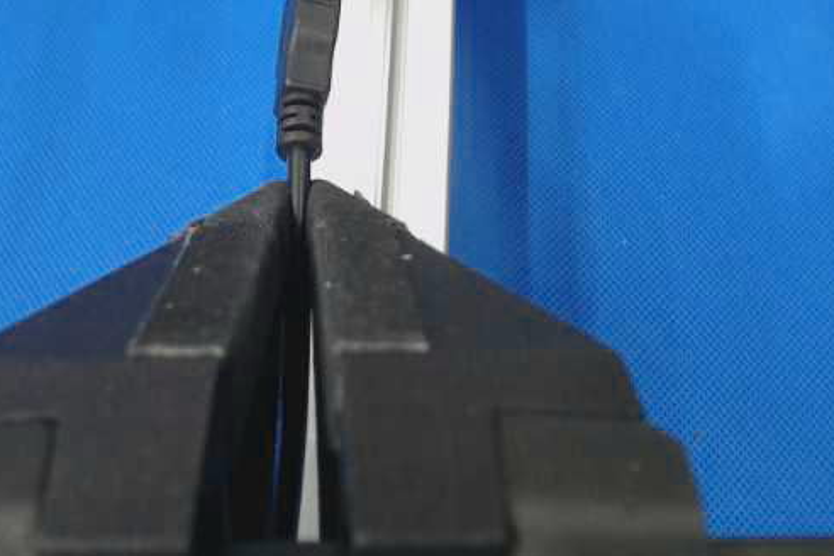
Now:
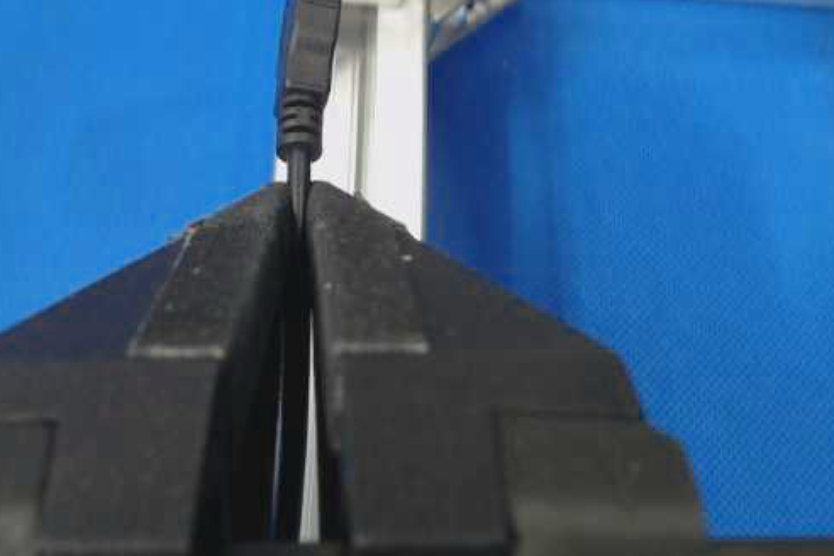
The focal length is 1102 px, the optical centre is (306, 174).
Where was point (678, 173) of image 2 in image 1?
[680, 61]
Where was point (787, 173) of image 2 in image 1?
[779, 65]
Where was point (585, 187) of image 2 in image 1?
[595, 70]
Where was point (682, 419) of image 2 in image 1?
[675, 269]
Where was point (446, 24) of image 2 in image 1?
out of view
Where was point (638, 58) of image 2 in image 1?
out of view
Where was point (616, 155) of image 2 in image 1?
[623, 43]
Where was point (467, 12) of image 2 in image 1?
out of view
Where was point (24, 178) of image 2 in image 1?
[91, 45]
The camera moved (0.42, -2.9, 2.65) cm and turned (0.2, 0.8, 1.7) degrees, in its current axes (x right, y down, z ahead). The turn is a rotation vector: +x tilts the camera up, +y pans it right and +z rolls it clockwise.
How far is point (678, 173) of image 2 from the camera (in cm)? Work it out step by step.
Same point in image 1: (680, 61)
Lens distortion: small
With the camera's turn undone = (680, 61) rotated by (-0.2, -0.8, -1.7) degrees = (659, 55)
Parallax in y = 55 − 173 = -118 px
Pixels from centre = 55 − 174 = -119 px
Depth = (focal length × move down − pixels from centre × move ahead) / parallax = (1102 × (-2.9) − (-119) × 2.65) / (-118) = (-3195.8 − (-315.35)) / (-118) = -2880.45 / (-118) = 24.4 cm
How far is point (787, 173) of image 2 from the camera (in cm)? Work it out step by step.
Same point in image 1: (779, 65)
Lens distortion: small
With the camera's turn undone = (779, 65) rotated by (-0.2, -0.8, -1.7) degrees = (757, 56)
Parallax in y = 56 − 173 = -117 px
Pixels from centre = 56 − 174 = -118 px
Depth = (focal length × move down − pixels from centre × move ahead) / parallax = (1102 × (-2.9) − (-118) × 2.65) / (-117) = (-3195.8 − (-312.7)) / (-117) = -2883.1 / (-117) = 24.6 cm
